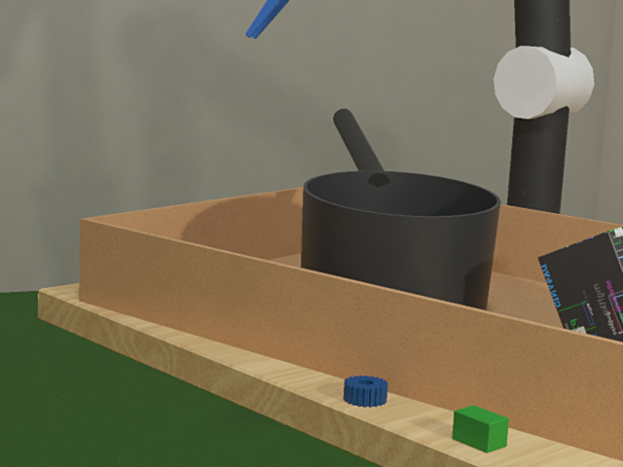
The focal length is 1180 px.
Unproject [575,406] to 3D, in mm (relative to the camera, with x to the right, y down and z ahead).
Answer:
(171, 112, 761)

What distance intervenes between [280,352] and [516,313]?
10.54 inches

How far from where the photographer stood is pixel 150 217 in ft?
3.642

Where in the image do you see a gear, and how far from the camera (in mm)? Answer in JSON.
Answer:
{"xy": [365, 391], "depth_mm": 820}

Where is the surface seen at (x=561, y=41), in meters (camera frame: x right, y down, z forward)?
(0.281, -0.217, 1.328)

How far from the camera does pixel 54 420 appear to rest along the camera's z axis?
2791 millimetres

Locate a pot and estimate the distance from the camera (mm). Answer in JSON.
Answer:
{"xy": [399, 241], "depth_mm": 942}

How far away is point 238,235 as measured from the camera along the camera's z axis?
3.968 ft

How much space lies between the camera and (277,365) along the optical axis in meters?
0.908

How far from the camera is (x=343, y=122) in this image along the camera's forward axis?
121.5cm

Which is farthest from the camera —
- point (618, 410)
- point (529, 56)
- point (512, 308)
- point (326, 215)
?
point (529, 56)

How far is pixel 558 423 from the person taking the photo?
0.771 metres

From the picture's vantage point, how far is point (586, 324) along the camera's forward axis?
0.878 metres

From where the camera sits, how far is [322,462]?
261.0 centimetres

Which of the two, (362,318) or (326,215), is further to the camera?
(326,215)

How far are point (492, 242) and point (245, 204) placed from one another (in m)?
0.311

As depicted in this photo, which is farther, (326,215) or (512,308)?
(512,308)

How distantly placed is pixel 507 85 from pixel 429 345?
58.7 cm

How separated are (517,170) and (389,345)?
56.4 cm

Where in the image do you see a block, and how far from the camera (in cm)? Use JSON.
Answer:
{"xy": [480, 428], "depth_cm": 75.0}
